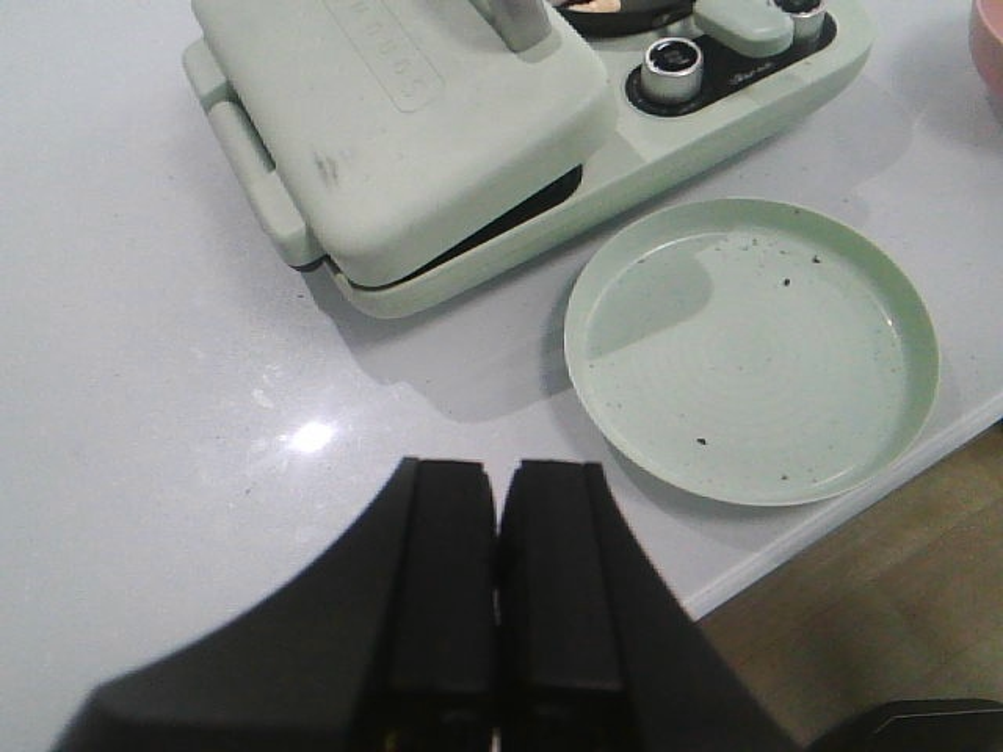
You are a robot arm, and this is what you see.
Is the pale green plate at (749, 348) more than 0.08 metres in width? yes
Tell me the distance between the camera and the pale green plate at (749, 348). Roughly 0.409 metres.
